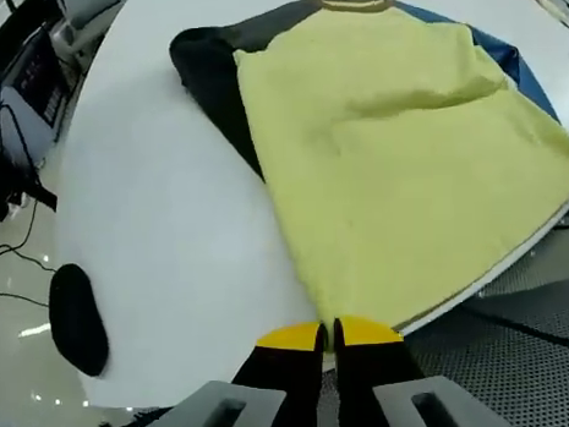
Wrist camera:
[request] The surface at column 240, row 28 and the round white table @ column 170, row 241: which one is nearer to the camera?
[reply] round white table @ column 170, row 241
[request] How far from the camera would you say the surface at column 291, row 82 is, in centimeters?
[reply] 20.6
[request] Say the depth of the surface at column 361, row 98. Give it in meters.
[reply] 0.201
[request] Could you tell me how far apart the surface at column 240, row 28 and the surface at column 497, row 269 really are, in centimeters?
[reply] 38.9
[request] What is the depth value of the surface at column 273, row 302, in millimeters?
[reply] 172
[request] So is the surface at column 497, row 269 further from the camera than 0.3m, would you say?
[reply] No.
